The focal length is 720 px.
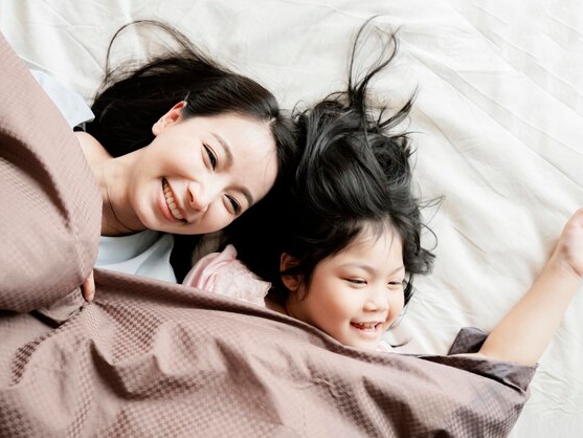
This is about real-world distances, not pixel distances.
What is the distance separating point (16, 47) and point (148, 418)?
74 centimetres

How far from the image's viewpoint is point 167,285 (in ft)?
3.20

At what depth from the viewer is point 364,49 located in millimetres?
1287

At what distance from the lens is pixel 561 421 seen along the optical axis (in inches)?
45.0

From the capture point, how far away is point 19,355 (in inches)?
31.8

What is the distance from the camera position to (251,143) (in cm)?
113

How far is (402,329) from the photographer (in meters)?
1.20

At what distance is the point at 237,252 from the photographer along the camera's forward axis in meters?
1.23

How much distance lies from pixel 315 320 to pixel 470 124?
1.45 ft

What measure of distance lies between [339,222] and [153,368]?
1.32ft

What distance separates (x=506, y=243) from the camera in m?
1.22

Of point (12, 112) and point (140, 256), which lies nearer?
point (12, 112)

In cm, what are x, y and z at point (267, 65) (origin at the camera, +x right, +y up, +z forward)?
(-4, 27, 128)

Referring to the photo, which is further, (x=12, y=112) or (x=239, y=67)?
(x=239, y=67)

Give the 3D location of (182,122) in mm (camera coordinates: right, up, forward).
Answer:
(-175, 155, 1157)

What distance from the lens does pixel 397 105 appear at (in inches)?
50.3

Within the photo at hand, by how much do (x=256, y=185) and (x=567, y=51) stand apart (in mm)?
623

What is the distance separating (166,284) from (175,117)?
0.33 m

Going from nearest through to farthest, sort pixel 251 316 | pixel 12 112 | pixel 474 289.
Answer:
pixel 12 112 → pixel 251 316 → pixel 474 289

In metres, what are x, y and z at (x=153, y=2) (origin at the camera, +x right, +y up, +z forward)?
(-0.25, 0.38, 1.28)

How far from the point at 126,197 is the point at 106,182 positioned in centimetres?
5

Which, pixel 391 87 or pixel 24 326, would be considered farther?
pixel 391 87

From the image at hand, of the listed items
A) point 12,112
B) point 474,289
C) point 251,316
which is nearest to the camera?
point 12,112
